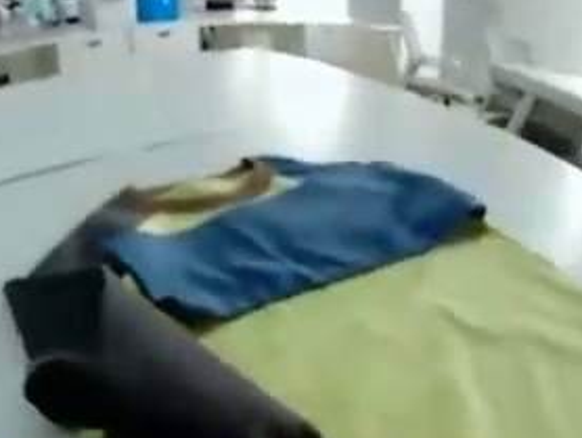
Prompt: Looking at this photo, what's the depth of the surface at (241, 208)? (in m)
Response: 0.328

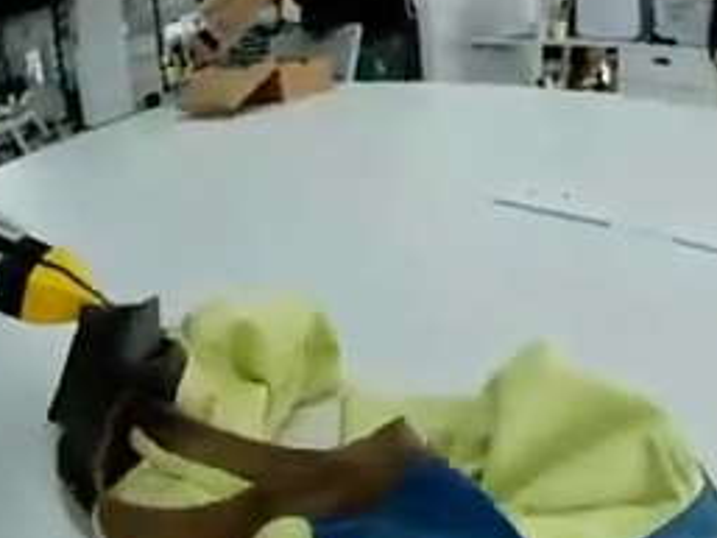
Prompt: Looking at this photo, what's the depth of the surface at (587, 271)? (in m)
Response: 0.387

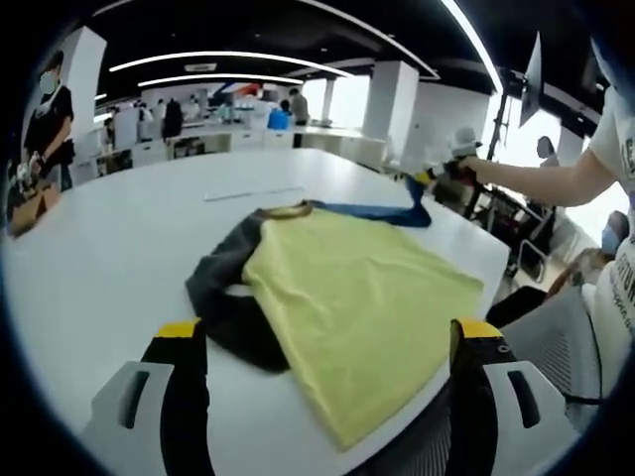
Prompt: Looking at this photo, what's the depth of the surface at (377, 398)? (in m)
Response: 0.157

